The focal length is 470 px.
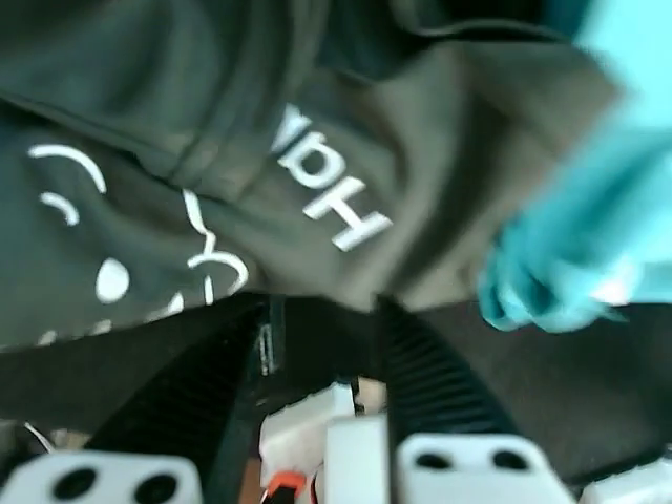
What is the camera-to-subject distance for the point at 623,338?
20.5cm

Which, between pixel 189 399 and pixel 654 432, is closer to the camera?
pixel 189 399

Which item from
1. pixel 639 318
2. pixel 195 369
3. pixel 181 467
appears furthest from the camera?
pixel 639 318

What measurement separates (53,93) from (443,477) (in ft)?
0.421

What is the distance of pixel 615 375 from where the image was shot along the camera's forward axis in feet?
0.708

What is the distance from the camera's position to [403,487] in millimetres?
72

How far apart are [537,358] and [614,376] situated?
4.1 cm

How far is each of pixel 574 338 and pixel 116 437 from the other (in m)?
0.186

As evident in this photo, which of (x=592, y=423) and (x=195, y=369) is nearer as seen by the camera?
(x=195, y=369)

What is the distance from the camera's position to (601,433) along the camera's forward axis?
23.4 cm

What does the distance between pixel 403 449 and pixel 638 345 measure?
0.582 feet

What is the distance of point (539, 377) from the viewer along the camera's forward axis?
21.3cm

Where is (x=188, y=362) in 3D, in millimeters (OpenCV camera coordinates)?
(-31, 23, 101)

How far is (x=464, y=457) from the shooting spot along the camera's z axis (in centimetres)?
7.7

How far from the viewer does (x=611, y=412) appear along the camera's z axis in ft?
0.747

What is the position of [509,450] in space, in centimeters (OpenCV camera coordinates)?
(2.9, 3.3, 8.0)

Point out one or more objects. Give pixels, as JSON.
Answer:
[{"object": "dark shirt", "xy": [209, 158]}]

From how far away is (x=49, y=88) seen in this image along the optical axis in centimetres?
12.4
